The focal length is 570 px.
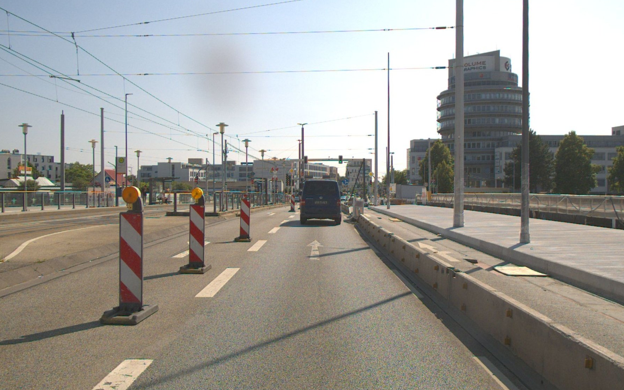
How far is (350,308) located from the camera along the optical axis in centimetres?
742

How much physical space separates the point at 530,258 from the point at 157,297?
8.33 metres

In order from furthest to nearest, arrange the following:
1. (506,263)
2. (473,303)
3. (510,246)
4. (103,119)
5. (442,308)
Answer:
1. (103,119)
2. (510,246)
3. (506,263)
4. (442,308)
5. (473,303)

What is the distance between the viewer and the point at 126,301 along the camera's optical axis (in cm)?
679

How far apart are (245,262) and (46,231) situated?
857 cm

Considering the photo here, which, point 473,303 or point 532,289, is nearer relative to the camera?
point 473,303

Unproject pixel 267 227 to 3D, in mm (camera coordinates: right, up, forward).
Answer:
(-1814, -1248, 23046)

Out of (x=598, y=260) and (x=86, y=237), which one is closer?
(x=598, y=260)

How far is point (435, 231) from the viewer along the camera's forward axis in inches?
895

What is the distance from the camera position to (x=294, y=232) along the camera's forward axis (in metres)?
20.4

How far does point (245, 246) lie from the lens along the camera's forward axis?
15338 millimetres

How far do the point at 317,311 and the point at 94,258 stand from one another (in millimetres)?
6484

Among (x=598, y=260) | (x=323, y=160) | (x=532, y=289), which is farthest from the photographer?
(x=323, y=160)

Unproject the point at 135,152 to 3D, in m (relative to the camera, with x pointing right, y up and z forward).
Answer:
(-15.17, 3.48, 49.18)

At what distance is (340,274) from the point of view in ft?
34.1

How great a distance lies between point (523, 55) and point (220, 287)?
33.8ft

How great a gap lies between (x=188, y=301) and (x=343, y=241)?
31.5ft

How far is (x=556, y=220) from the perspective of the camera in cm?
2363

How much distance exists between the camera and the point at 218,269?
10839 mm

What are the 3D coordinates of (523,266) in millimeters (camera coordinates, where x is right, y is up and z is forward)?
(4576, -1475, 12197)

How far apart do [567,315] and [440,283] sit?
1.73 metres

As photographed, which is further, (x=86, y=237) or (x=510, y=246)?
(x=86, y=237)

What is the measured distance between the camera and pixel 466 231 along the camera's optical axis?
18899mm
